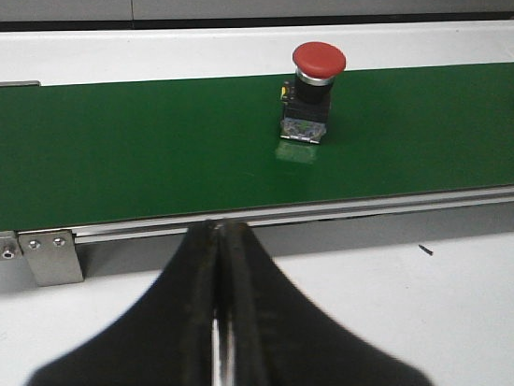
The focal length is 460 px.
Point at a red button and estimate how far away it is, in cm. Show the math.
Position in the image: (317, 59)
Endpoints: (293, 60), (345, 60)
Size in pixels = 345 − 293 = 52 px
Actual size ≈ 3.7 cm
Distance from the camera = focal length × actual size ÷ size in pixels = 460 × 3.7 ÷ 52 = 32.7 cm
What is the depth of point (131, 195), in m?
0.33
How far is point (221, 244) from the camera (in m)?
0.10
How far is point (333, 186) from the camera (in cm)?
34.8
